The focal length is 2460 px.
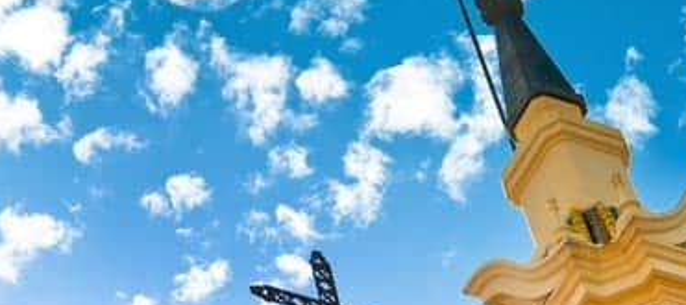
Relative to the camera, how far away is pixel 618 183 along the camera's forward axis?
2270 centimetres

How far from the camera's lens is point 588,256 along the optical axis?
20.5 meters

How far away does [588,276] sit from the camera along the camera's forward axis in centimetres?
2037

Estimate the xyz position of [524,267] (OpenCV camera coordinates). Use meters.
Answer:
(1.55, 0.98, 21.18)

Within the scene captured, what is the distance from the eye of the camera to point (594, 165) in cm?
2295

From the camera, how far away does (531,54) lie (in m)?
24.8

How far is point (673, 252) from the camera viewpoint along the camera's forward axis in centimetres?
2038

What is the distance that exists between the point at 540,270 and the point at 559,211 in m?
1.56

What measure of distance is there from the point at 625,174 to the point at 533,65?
1.91m

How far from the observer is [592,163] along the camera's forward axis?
2295 cm

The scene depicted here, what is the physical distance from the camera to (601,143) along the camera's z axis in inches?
917

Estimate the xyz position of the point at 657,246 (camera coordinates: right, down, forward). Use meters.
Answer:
(2.57, 0.78, 20.31)

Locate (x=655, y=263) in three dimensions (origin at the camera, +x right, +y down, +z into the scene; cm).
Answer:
(254, 90, 2015)

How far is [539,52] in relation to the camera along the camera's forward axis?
81.7 feet

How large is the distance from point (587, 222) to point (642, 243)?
5.50 ft
